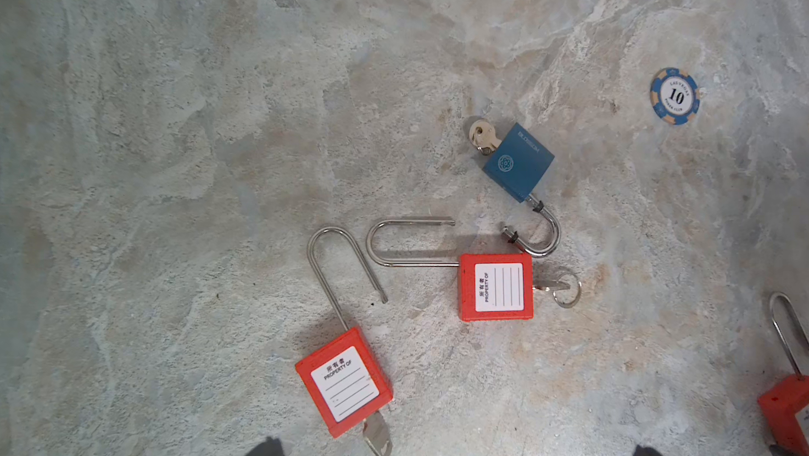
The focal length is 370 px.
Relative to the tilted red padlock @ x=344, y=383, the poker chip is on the right in the image.
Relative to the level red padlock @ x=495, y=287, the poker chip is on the right in the image.
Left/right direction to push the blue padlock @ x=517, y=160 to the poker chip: right.
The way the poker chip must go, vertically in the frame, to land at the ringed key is down.
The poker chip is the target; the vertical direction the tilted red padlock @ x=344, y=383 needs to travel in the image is up.
